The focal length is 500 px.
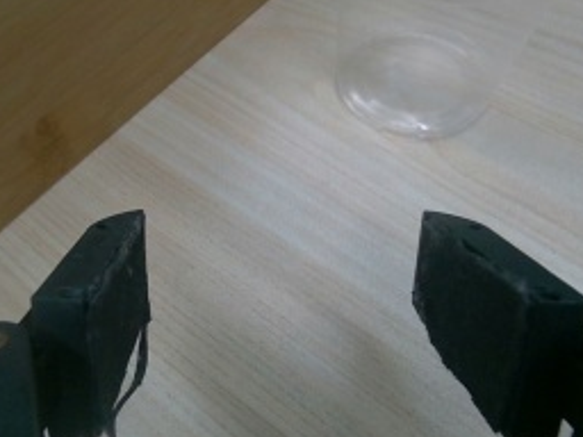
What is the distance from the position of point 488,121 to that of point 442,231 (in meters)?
0.084

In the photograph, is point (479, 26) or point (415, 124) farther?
point (415, 124)

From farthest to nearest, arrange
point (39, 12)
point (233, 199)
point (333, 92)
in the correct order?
point (333, 92) > point (233, 199) > point (39, 12)

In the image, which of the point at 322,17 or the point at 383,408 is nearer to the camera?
the point at 383,408

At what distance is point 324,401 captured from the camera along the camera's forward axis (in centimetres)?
11.7

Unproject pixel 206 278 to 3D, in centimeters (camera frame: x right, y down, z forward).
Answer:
(-2.3, 1.6, 13.2)

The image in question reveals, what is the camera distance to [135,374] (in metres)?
0.119

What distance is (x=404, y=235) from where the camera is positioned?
139mm

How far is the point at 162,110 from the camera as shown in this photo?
0.161m

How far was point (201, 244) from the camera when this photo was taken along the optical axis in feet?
0.449

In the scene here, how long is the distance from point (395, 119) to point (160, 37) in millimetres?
77

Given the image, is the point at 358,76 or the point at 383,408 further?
the point at 358,76

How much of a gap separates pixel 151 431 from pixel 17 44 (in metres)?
0.097

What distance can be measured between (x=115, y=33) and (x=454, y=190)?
0.349 feet

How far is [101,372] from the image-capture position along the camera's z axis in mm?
66

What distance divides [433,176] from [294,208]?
4.2cm

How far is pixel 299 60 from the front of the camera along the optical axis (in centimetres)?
17.3

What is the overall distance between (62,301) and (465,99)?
0.120m

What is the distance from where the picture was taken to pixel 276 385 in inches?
4.66

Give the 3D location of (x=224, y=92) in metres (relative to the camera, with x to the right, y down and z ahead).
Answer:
(-0.023, -0.043, 0.166)

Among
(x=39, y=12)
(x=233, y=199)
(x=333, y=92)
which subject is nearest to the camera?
(x=39, y=12)

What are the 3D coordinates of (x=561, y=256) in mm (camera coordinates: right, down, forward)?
(70, 10, 137)

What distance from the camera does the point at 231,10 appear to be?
17.4cm
